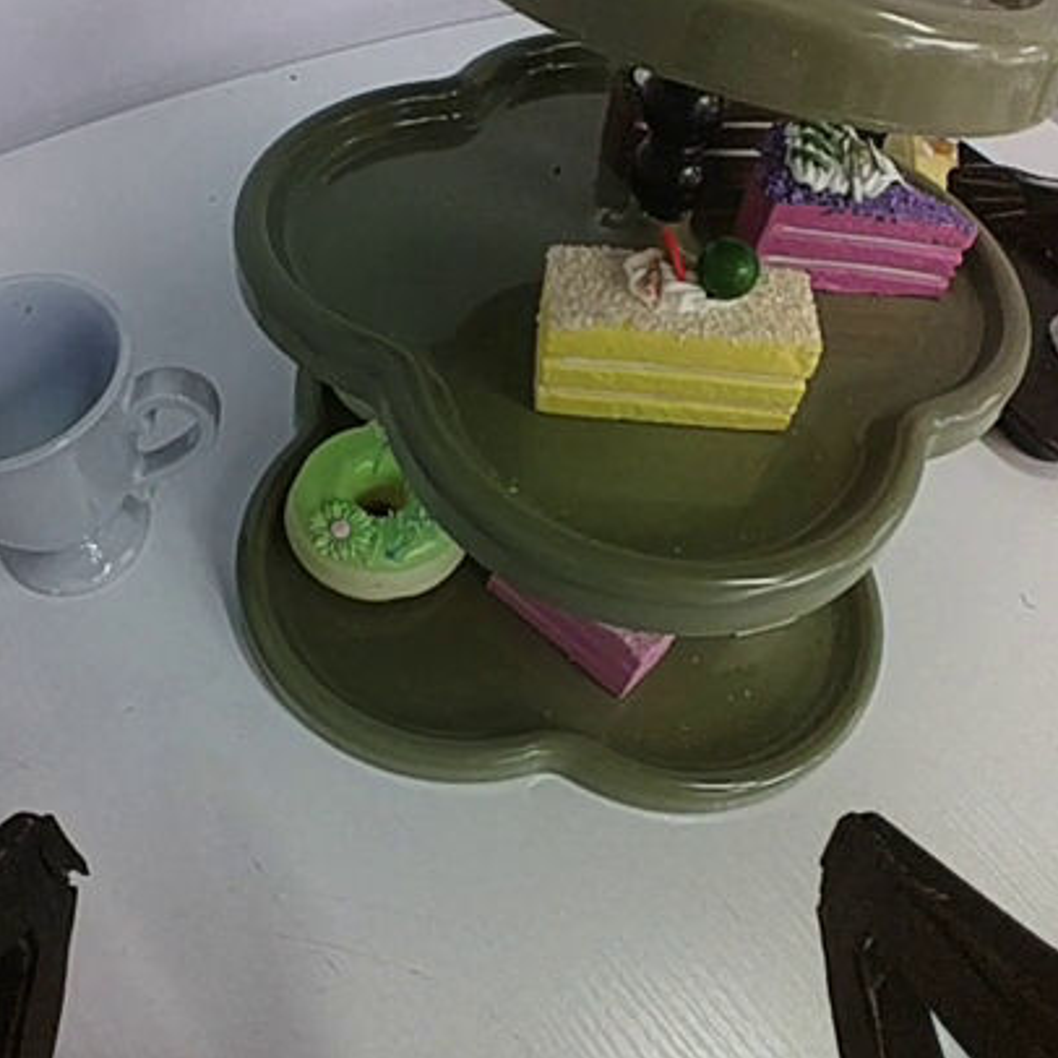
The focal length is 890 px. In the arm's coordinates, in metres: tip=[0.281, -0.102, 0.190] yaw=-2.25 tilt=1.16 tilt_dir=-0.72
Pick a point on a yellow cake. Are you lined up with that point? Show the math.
Yellow cake: pixel (678, 332)
Spot straight below the gripper: (400, 992)
Error right in the image ≈ 0.053 m
Error up in the image ≈ 0.120 m
Image right, in the arm's axes = (cos(yaw), sin(yaw)) = (cos(-2.25), sin(-2.25)) = (-0.628, -0.778)
Image up, in the arm's axes = (-sin(yaw), cos(yaw)) = (0.778, -0.628)
Move = error right × image right + error up × image up = 0.053 × (-0.628, -0.778) + 0.120 × (0.778, -0.628) = (0.060, -0.117) m
New position = tip + move = (0.281, -0.102) + (0.060, -0.117) = (0.341, -0.219) m
Distance to move = √(0.060² + (-0.117)²) = 0.131 m
Lined up (within 0.02 m)? 0.131 ≥ 0.02, so no
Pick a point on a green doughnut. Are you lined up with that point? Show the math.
Green doughnut: pixel (366, 514)
Spot straight below the gripper: (400, 992)
Error right in the image ≈ -0.017 m
Error up in the image ≈ 0.158 m
Image right, in the arm's axes = (cos(yaw), sin(yaw)) = (cos(-2.25), sin(-2.25)) = (-0.628, -0.778)
Image up, in the arm's axes = (-sin(yaw), cos(yaw)) = (0.778, -0.628)
Move = error right × image right + error up × image up = -0.017 × (-0.628, -0.778) + 0.158 × (0.778, -0.628) = (0.134, -0.086) m
New position = tip + move = (0.281, -0.102) + (0.134, -0.086) = (0.415, -0.188) m
Distance to move = √(0.134² + (-0.086)²) = 0.159 m
Lined up (within 0.02 m)? 0.159 ≥ 0.02, so no
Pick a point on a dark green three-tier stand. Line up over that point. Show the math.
Dark green three-tier stand: pixel (426, 280)
Spot straight below the gripper: (400, 992)
Error right in the image ≈ -0.002 m
Error up in the image ≈ 0.168 m
Image right, in the arm's axes = (cos(yaw), sin(yaw)) = (cos(-2.25), sin(-2.25)) = (-0.628, -0.778)
Image up, in the arm's axes = (-sin(yaw), cos(yaw)) = (0.778, -0.628)
Move = error right × image right + error up × image up = -0.002 × (-0.628, -0.778) + 0.168 × (0.778, -0.628) = (0.132, -0.104) m
New position = tip + move = (0.281, -0.102) + (0.132, -0.104) = (0.413, -0.206) m
Distance to move = √(0.132² + (-0.104)²) = 0.168 m
Already lined up (within 0.02 m)? 0.168 ≥ 0.02, so no
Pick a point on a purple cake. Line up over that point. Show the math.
Purple cake: pixel (856, 214)
Spot straight below the gripper: (400, 992)
Error right in the image ≈ 0.118 m
Error up in the image ≈ 0.175 m
Image right, in the arm's axes = (cos(yaw), sin(yaw)) = (cos(-2.25), sin(-2.25)) = (-0.628, -0.778)
Image up, in the arm's axes = (-sin(yaw), cos(yaw)) = (0.778, -0.628)
Move = error right × image right + error up × image up = 0.118 × (-0.628, -0.778) + 0.175 × (0.778, -0.628) = (0.062, -0.202) m
New position = tip + move = (0.281, -0.102) + (0.062, -0.202) = (0.343, -0.304) m
Distance to move = √(0.062² + (-0.202)²) = 0.211 m
Already lined up (within 0.02 m)? 0.211 ≥ 0.02, so no
